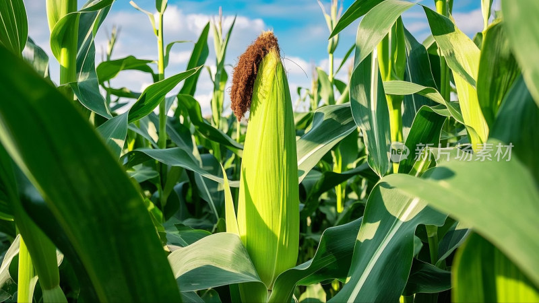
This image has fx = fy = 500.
How far apart are the green husk seen at [270, 175] and the green leaf seen at [462, 71] in real space, point to point?
(A) 44.0 centimetres (B) 74.2 centimetres (C) 26.1 centimetres (D) 124.9 centimetres
(C) 26.1 centimetres
What's the length of the vector from the plant stem seen at [161, 105] to the curved leaf seen at [371, 112]?
(A) 224.7 centimetres (B) 49.3 centimetres (C) 105.3 centimetres
(B) 49.3 centimetres
Which one is deeper in the image, the green husk seen at [270, 175] or the curved leaf seen at [371, 112]?
(A) the green husk (B) the curved leaf
(B) the curved leaf
What's the length of the vector from the point at [45, 181] to the point at [34, 126]?
(A) 8.2 centimetres (B) 3.9 centimetres
(B) 3.9 centimetres
Can you see whether the plant stem seen at [161, 105] or the point at [34, 126] is farther from the camera?
(A) the point at [34, 126] (B) the plant stem seen at [161, 105]
(B) the plant stem seen at [161, 105]
What distance is the green leaf seen at [462, 71] from the camera at?
(A) 92.7 centimetres (B) 60.0 centimetres
(B) 60.0 centimetres
What's the depth to the point at [404, 207]?
(A) 56.2 centimetres (B) 99.3 centimetres
(A) 56.2 centimetres
Could you work out the distance between the point at [60, 160] and the point at [404, 207]?
(A) 129.1 centimetres (B) 241.2 centimetres (C) 69.1 centimetres (D) 37.0 centimetres
(D) 37.0 centimetres
